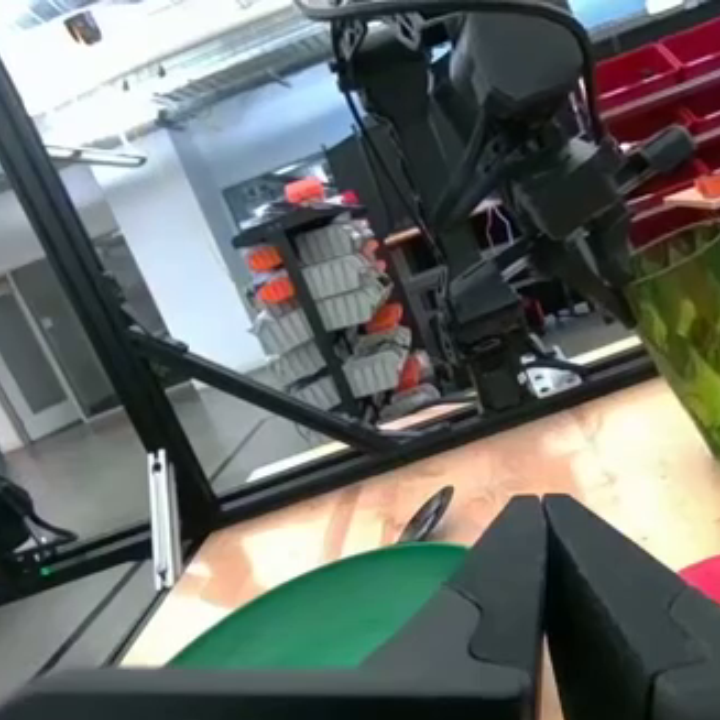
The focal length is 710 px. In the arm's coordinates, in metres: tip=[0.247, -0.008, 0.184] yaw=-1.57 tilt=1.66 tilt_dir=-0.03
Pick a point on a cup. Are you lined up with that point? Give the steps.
Cup: pixel (716, 342)
Where the gripper would land, going straight down: below the image
Error right in the image: about 0.136 m
Error up in the image: about 0.381 m
Image right, in the arm's axes = (cos(yaw), sin(yaw)) = (cos(-1.57), sin(-1.57)) = (0.001, -1.000)
Image up, in the arm's axes = (-sin(yaw), cos(yaw)) = (1.000, 0.001)
Move = error right * image right + error up * image up = 0.136 * (0.001, -1.000) + 0.381 * (1.000, 0.001) = (0.381, -0.136) m
Target = tip + move = (0.247, -0.008) + (0.381, -0.136) = (0.628, -0.144) m
Length of the move = sqrt(0.381^2 + (-0.136)^2) = 0.405 m
Lined up (within 0.02 m)? 0.405 >= 0.02, so no
